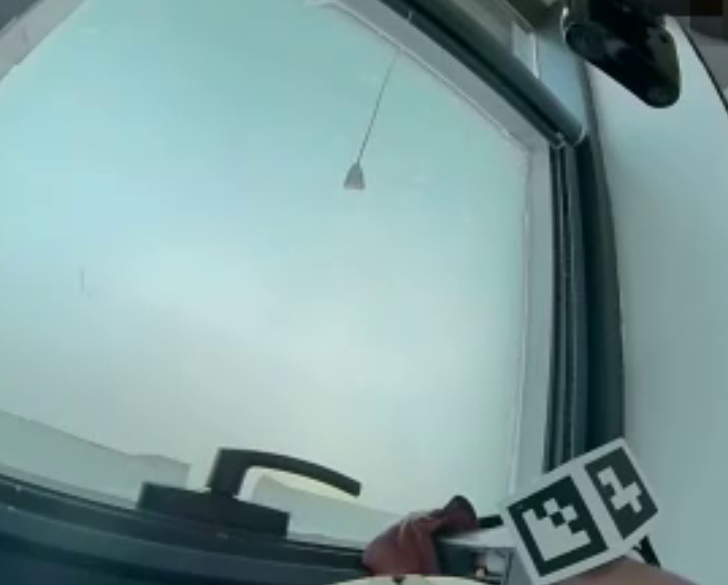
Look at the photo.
* **sensor-to-spot at pixel [391, 169] distance:** 55.5cm
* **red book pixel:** Not visible
* **the cloth vs the spot at pixel [558, 264] farther:** The spot at pixel [558, 264]
